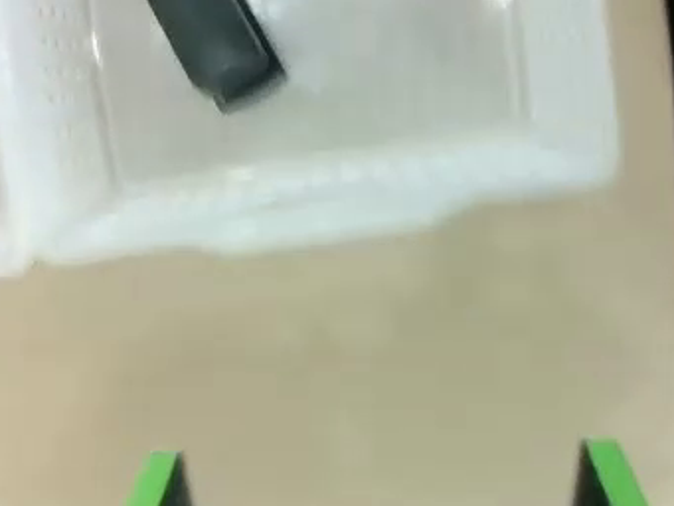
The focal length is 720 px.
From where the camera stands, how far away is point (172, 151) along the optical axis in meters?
0.312

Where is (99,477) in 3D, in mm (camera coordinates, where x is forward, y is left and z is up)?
(349, 124, -116)

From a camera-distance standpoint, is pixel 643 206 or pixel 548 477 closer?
pixel 643 206

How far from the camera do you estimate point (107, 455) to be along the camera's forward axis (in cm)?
34.7

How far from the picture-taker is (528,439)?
0.347 m

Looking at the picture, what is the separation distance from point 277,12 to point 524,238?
15.1 centimetres

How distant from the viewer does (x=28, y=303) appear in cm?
32.9

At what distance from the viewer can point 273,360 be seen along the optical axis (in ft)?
1.104

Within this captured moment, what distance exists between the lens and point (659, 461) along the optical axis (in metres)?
0.351

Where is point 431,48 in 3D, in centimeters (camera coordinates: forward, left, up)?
(30.4, -4.1, 8.9)

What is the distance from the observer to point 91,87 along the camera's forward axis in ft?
0.986

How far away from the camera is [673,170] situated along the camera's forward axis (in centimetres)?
31.8

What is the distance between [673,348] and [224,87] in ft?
0.829

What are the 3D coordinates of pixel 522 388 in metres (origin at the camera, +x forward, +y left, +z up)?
(0.341, -0.091, -0.067)

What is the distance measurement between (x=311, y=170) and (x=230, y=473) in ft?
0.516

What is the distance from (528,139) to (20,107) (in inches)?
7.88

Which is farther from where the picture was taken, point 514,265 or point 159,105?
point 514,265

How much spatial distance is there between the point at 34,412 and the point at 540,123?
0.918ft

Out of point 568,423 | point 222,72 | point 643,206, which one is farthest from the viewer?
point 568,423

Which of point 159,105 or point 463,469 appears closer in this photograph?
point 159,105

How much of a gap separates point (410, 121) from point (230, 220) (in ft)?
0.343

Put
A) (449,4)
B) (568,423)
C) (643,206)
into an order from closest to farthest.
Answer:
1. (449,4)
2. (643,206)
3. (568,423)

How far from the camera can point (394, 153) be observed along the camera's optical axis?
31.3 centimetres
